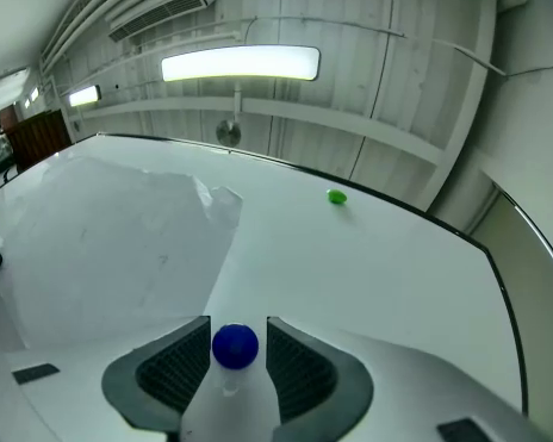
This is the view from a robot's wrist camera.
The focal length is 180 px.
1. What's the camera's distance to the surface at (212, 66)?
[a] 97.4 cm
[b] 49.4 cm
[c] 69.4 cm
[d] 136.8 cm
[a]
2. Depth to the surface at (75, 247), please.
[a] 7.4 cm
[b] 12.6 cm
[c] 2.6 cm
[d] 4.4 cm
[b]
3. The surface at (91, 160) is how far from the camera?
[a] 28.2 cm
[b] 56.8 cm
[a]
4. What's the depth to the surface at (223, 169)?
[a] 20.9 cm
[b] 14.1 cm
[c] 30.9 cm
[c]
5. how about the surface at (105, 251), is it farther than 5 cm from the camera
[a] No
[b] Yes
[b]
